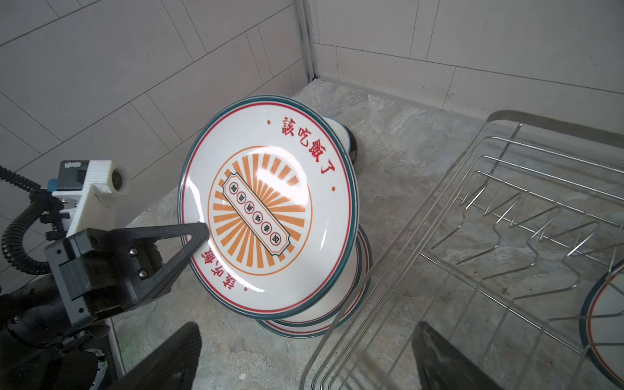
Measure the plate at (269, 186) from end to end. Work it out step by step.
Physical size ≈ 17.9 cm
Opposite edges: (239, 101), (299, 312)
Apparent size = √((299 - 239)² + (312 - 101)²) = 219 px
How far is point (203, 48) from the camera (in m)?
0.494
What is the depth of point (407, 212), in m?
0.362
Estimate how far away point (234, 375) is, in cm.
28.9
